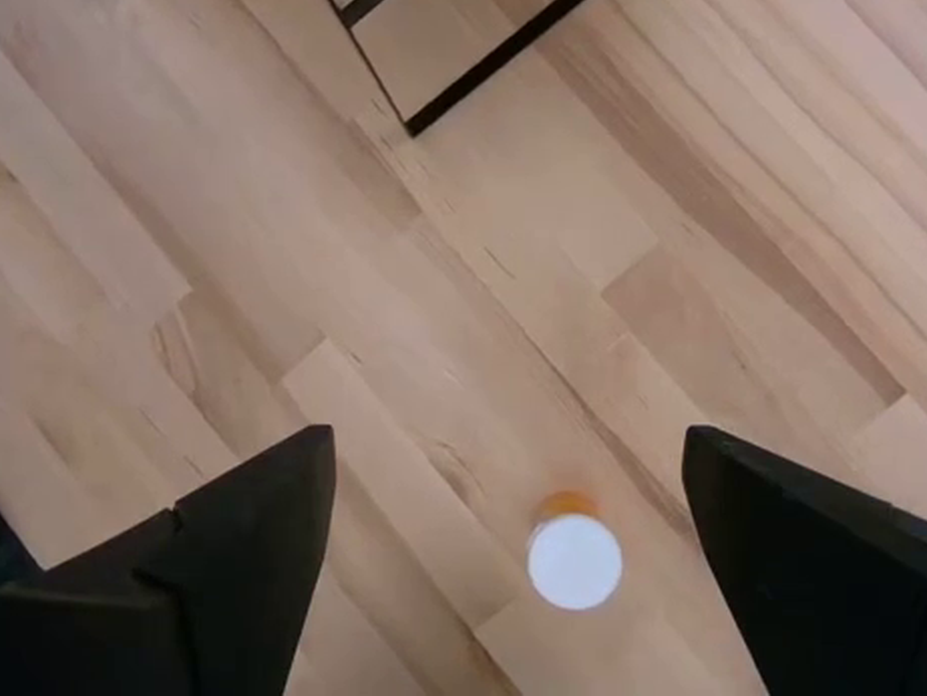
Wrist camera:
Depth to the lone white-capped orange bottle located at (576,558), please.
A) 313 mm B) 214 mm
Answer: A) 313 mm
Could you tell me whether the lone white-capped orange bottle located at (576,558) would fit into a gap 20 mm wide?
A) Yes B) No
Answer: B) No
